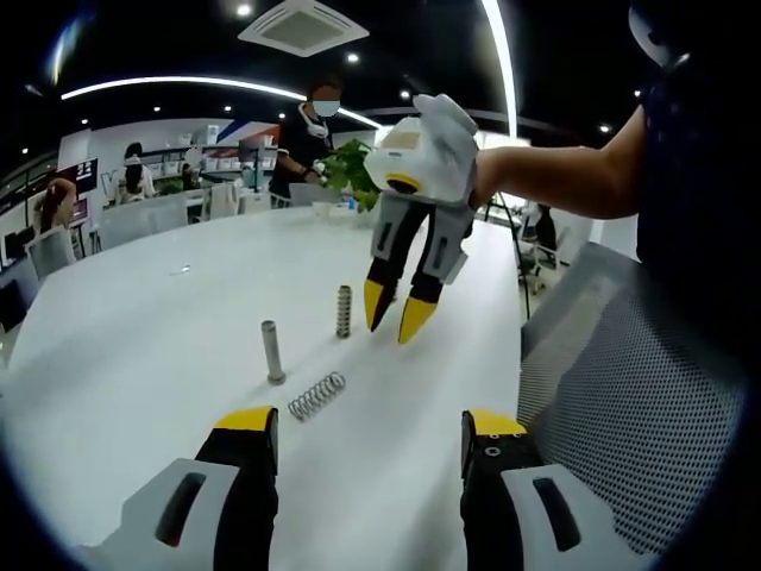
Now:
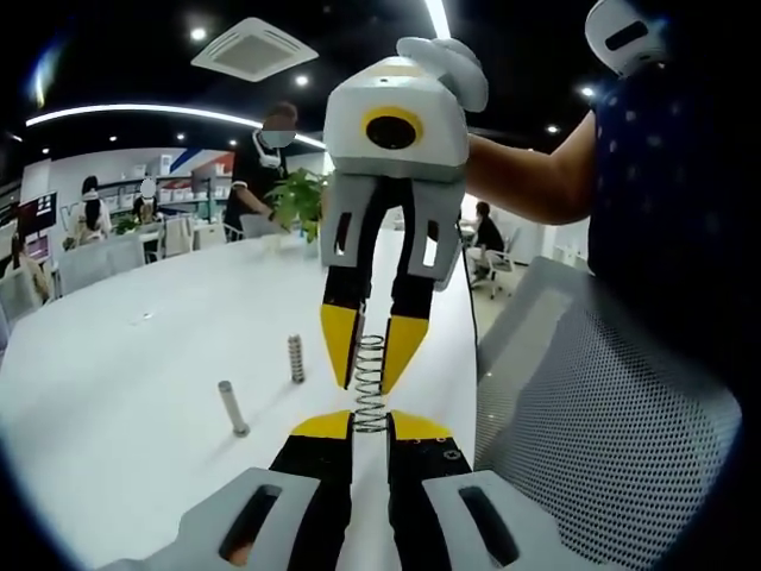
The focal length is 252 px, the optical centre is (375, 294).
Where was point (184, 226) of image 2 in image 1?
[230, 193]
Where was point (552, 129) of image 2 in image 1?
[603, 127]
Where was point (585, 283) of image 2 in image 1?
[633, 273]
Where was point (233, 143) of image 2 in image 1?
[282, 116]
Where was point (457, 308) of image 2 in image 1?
[503, 288]
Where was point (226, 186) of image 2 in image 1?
[274, 157]
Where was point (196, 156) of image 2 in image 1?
[244, 127]
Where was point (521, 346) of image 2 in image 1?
[566, 328]
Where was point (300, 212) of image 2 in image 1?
[351, 181]
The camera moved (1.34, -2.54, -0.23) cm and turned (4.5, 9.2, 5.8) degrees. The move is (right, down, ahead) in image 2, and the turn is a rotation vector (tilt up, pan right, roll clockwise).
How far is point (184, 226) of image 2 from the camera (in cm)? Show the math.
Match in image 1: (230, 193)
Lens distortion: too large to triangulate
Depth ≈ 204.0 cm
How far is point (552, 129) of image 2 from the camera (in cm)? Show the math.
Match in image 1: (603, 127)
Lens distortion: too large to triangulate
Depth ≈ 284.2 cm
